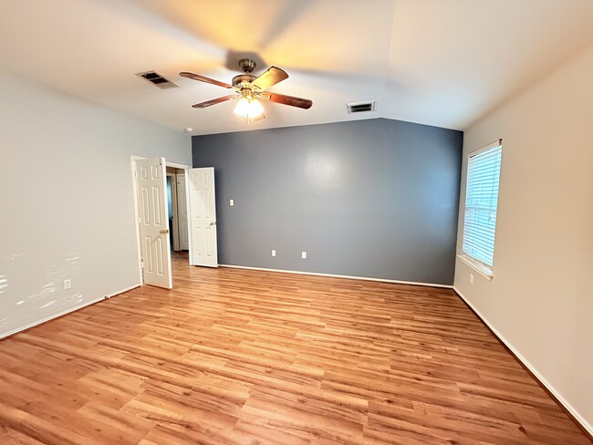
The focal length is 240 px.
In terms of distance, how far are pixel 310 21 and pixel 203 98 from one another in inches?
74.5

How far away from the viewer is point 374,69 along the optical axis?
234cm

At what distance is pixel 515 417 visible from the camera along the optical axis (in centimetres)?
160

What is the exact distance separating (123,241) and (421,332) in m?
4.25

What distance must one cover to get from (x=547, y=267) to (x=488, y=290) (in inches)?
41.0

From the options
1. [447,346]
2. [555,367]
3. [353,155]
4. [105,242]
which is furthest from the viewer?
[353,155]

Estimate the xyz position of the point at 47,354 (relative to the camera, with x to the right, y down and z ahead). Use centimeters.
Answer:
(-230, 122, 224)

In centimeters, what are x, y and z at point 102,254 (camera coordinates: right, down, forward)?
(-274, 46, 342)

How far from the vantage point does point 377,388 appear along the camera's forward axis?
6.01ft

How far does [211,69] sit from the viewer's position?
2.42m

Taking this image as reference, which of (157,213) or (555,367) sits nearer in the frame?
(555,367)

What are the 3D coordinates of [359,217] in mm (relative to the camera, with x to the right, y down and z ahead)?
(1107, -88, 4227)

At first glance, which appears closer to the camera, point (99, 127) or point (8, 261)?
point (8, 261)

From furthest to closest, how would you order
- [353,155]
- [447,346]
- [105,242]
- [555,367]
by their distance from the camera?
[353,155] > [105,242] > [447,346] > [555,367]

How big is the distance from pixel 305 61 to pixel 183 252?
568 cm

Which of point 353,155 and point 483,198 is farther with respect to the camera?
point 353,155

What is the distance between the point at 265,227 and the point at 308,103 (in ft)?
9.45

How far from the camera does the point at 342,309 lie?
3158mm

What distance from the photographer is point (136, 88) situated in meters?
2.83

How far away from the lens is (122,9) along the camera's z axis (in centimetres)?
164

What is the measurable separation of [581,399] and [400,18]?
9.06 feet

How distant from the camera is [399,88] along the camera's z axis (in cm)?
271

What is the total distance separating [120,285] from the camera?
3684mm
